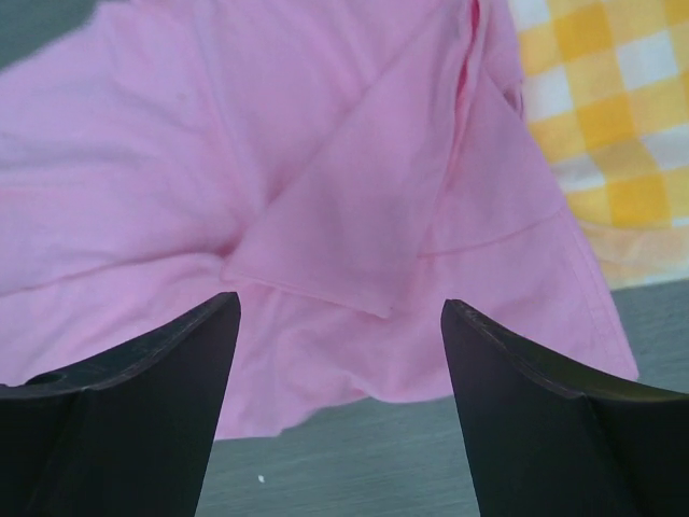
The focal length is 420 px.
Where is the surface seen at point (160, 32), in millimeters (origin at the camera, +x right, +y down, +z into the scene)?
(-125, -152, 282)

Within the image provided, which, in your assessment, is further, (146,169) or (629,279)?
(146,169)

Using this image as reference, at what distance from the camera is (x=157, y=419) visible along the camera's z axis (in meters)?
0.086

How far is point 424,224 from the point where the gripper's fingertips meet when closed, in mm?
112

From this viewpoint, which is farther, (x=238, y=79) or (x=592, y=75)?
(x=238, y=79)

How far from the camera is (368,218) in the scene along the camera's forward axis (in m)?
0.254

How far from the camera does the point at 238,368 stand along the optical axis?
288mm

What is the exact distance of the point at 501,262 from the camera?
23.1cm

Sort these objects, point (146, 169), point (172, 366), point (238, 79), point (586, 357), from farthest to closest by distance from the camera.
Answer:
point (146, 169) > point (238, 79) > point (586, 357) > point (172, 366)

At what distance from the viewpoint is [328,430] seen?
0.286 m

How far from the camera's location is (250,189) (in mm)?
275

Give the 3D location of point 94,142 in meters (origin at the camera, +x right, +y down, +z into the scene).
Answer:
(-0.181, -0.083, 0.299)

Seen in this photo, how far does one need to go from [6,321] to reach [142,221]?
0.150 meters

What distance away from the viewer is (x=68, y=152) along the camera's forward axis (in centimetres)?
30.4

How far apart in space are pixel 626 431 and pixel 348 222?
213 mm

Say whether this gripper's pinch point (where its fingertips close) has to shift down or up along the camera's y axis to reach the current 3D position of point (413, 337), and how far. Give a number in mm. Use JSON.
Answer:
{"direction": "down", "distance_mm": 30}

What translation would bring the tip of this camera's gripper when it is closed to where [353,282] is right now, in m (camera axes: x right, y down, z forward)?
(0.007, -0.003, 0.109)

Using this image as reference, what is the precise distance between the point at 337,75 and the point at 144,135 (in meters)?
0.141

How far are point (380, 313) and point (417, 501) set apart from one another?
0.132 m

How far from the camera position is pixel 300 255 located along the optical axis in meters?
0.262

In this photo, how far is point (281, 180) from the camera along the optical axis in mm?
269

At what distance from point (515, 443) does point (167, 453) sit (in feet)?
0.244

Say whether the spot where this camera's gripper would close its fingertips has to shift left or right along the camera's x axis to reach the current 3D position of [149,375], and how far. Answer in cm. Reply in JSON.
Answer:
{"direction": "left", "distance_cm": 3.6}

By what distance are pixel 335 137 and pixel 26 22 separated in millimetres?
252

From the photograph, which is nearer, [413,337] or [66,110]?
[413,337]

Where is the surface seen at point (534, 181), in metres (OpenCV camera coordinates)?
(0.099, -0.040, 0.220)

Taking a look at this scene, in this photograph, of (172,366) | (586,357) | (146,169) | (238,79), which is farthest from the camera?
(146,169)
